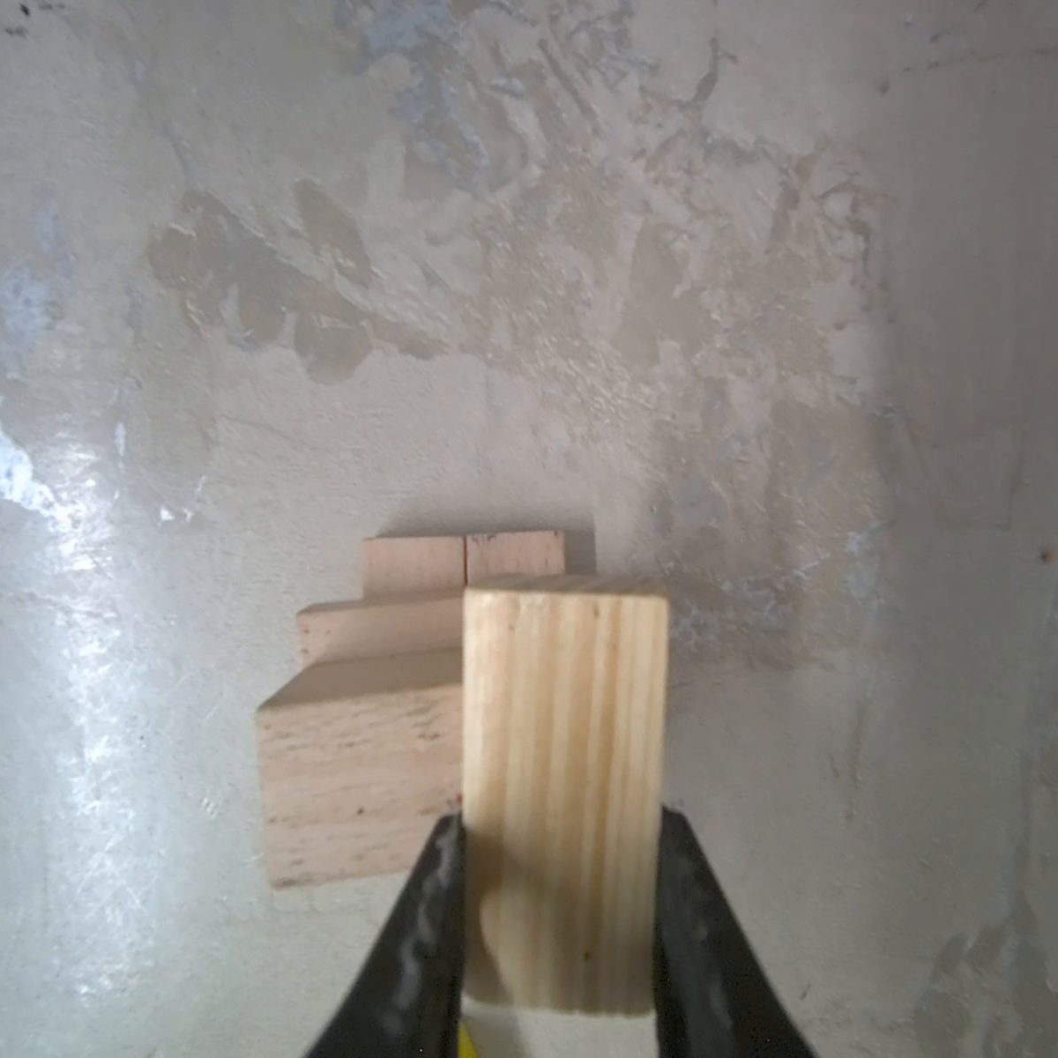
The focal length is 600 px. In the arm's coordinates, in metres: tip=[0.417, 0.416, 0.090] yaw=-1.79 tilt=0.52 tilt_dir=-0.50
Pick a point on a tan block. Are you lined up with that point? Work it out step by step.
Tan block: at (562, 733)
Spot straight below the gripper: (549, 860)
Offset right in the image ≈ 0.000 m
Offset up in the image ≈ 0.022 m
Image right, in the arm's axes = (cos(yaw), sin(yaw)) = (cos(-1.79), sin(-1.79)) = (-0.217, -0.976)
Image up, in the arm's axes = (-sin(yaw), cos(yaw)) = (0.976, -0.217)
Move = offset right × image right + offset up × image up = 0.000 × (-0.217, -0.976) + 0.022 × (0.976, -0.217) = (0.021, -0.005) m
Target = tip + move = (0.417, 0.416) + (0.021, -0.005) = (0.438, 0.411) m
Distance to move = √(0.021² + (-0.005)²) = 0.022 m
Lined up (within 0.02 m)? 0.022 ≥ 0.02, so no
